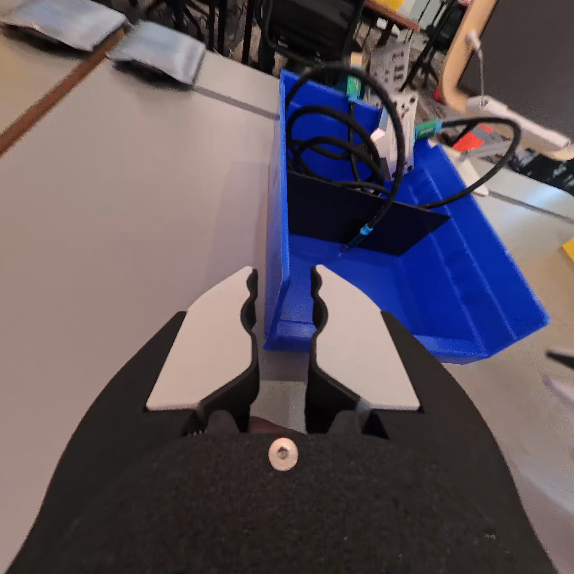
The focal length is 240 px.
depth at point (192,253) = 23.6 centimetres
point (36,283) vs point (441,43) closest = point (36,283)
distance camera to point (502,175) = 64.5 centimetres
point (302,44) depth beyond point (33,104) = 109.3 centimetres
